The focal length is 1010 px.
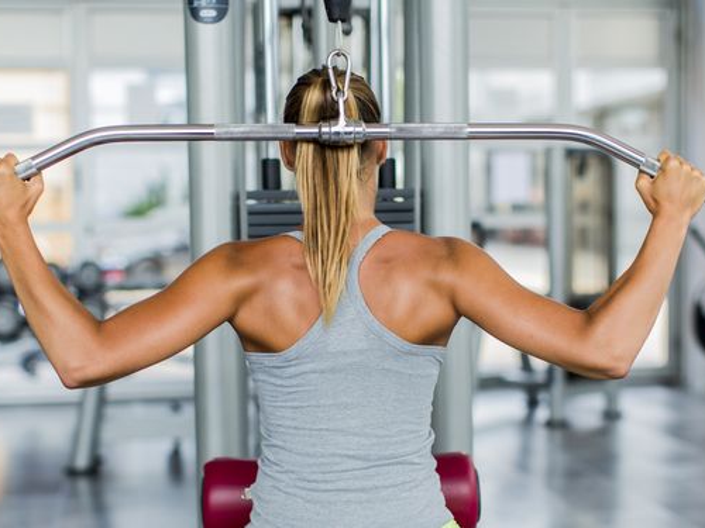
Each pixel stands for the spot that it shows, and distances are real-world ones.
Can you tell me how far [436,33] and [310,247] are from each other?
38.8 inches

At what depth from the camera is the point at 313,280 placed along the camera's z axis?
1.13 metres

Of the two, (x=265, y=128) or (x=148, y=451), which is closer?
(x=265, y=128)

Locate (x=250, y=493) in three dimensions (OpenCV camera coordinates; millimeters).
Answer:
(-128, 288, 1264)

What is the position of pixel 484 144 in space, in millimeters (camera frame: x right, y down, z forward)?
(773, -702, 5887)

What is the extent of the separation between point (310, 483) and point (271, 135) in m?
0.40

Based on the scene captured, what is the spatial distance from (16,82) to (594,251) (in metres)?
3.50

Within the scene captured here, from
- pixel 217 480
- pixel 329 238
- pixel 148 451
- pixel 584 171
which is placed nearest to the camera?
pixel 329 238

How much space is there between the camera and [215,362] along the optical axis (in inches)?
80.7

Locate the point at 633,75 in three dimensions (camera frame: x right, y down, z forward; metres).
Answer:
(1.71, -1.15, 6.08)

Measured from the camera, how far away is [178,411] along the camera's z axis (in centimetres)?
500

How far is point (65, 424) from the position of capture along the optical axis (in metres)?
5.23

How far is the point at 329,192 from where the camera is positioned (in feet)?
3.79

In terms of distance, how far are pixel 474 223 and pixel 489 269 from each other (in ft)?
12.7

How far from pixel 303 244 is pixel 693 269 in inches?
205

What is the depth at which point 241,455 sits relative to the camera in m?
2.11

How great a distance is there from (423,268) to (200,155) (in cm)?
101

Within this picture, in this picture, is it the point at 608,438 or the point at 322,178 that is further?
the point at 608,438

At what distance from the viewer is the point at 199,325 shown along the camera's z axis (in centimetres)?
114

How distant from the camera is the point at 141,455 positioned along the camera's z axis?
449 cm

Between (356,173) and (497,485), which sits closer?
(356,173)

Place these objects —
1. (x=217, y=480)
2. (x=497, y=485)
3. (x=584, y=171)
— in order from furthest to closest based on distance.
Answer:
(x=584, y=171) → (x=497, y=485) → (x=217, y=480)

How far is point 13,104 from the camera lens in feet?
19.0
